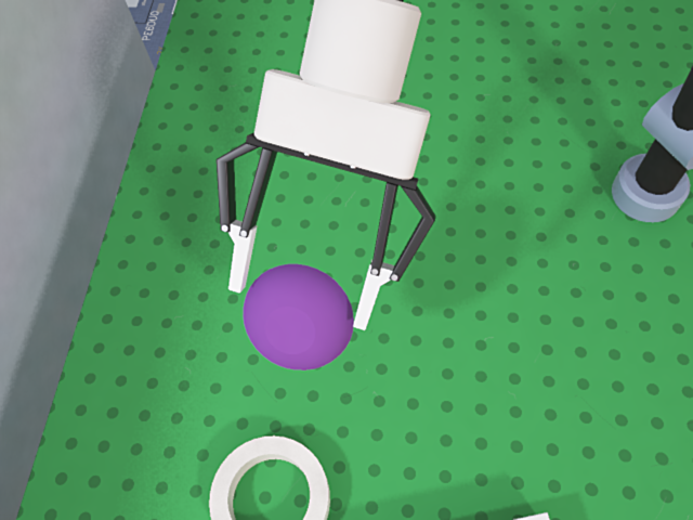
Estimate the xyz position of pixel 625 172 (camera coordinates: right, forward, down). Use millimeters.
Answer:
(312, 724, -97)

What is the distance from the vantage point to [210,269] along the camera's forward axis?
73.3cm

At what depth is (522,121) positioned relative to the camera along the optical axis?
809 millimetres

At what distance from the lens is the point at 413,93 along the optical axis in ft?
2.756

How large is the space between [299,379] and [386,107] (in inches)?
13.09

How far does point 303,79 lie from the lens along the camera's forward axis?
0.434 meters

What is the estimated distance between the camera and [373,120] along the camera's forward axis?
43.8 centimetres

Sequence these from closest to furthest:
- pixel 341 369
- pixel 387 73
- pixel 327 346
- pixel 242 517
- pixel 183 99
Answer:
pixel 387 73
pixel 327 346
pixel 242 517
pixel 341 369
pixel 183 99

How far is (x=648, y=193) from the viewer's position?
2.330ft

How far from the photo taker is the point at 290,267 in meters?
0.506

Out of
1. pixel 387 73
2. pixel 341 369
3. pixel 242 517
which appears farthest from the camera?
pixel 341 369

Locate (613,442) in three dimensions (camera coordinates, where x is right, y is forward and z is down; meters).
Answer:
(0.256, 0.621, 0.175)

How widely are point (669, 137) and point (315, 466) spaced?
465mm

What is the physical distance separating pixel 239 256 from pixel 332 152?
111mm

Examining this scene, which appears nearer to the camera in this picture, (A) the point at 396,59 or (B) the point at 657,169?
(A) the point at 396,59

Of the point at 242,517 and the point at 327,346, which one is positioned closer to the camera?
the point at 327,346

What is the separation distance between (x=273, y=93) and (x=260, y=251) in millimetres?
318

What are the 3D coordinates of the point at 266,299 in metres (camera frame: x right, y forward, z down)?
(-0.061, 0.500, 0.031)

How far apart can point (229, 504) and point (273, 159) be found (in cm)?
32.7

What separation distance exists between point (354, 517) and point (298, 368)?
17.7cm

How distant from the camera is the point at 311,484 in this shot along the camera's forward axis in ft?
1.949

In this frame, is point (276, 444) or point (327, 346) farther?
point (276, 444)

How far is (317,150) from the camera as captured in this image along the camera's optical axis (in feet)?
1.479
